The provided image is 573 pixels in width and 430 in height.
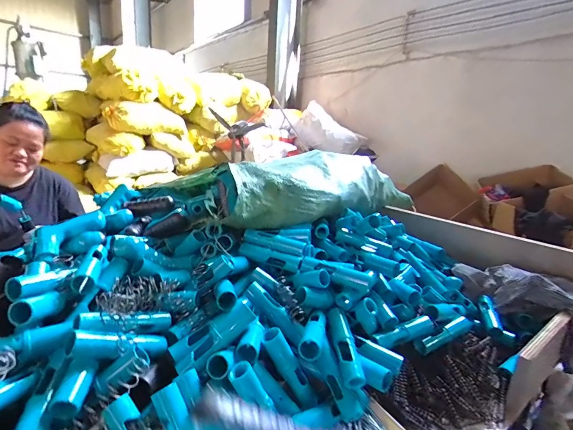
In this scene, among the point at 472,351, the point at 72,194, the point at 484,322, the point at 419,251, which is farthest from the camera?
the point at 72,194

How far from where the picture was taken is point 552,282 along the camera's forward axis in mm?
698

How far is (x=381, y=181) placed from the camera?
107.2 centimetres

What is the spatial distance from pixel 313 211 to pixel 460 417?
42.1 cm

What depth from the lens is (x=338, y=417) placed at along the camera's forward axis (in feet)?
1.469

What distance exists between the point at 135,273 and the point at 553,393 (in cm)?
94.9

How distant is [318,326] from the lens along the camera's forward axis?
0.493 meters

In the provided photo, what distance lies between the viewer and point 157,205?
27.37 inches

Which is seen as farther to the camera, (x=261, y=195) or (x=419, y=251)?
(x=419, y=251)

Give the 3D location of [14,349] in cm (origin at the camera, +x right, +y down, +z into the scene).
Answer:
(-31.4, 15.5, 37.9)

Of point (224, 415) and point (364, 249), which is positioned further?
point (364, 249)

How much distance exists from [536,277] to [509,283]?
0.052 m

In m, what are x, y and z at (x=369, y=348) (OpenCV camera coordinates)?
(0.132, 0.212, 0.524)

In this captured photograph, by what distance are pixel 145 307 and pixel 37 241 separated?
9.44 inches

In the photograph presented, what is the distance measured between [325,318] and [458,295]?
1.149 ft

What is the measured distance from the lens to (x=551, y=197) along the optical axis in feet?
6.638

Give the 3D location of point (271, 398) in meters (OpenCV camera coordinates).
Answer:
(-0.019, 0.237, 0.425)

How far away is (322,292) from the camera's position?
55.0 cm

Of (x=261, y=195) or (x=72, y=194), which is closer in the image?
(x=261, y=195)

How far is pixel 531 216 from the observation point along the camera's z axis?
1962 mm

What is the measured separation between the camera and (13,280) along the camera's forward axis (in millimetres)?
422

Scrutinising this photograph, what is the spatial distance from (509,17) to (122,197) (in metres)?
1.457

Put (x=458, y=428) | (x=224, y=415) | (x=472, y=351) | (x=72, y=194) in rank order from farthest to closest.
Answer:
(x=72, y=194), (x=472, y=351), (x=458, y=428), (x=224, y=415)
